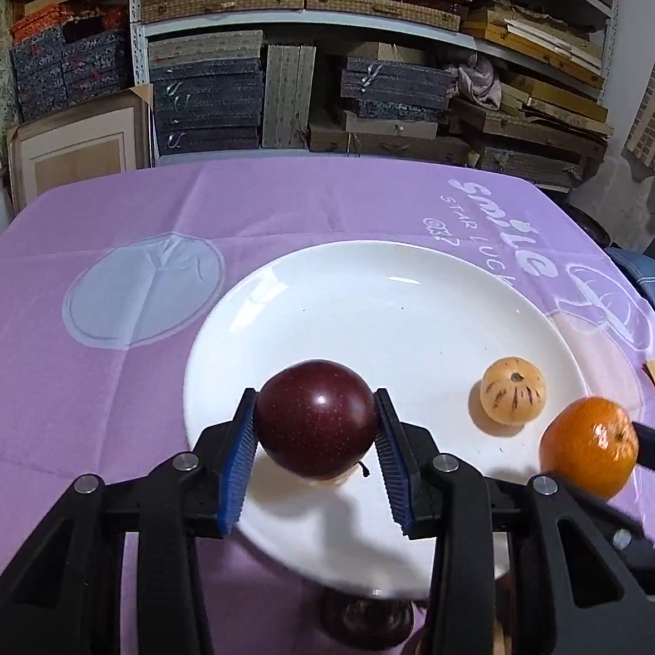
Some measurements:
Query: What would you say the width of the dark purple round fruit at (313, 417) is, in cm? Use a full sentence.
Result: The estimated width of the dark purple round fruit at (313, 417) is 3.8 cm.
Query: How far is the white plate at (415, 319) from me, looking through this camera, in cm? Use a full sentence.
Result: The depth of the white plate at (415, 319) is 26.2 cm.
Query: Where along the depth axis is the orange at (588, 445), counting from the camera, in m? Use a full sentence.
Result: The orange at (588, 445) appears at a camera distance of 0.091 m.
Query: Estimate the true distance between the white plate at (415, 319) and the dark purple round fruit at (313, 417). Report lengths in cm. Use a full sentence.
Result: The dark purple round fruit at (313, 417) lies at a distance from the white plate at (415, 319) of about 18.6 cm.
